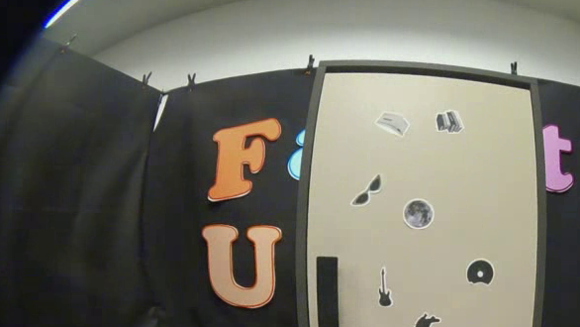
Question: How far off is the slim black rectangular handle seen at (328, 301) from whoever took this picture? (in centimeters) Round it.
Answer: 39 cm

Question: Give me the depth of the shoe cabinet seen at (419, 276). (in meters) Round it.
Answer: 0.40 m

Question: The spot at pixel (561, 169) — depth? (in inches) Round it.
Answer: 35 in

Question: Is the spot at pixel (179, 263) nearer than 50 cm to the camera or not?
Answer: No

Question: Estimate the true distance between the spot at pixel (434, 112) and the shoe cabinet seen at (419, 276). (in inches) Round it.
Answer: 12 in

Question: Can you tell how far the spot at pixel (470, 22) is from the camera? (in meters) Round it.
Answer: 1.52 m

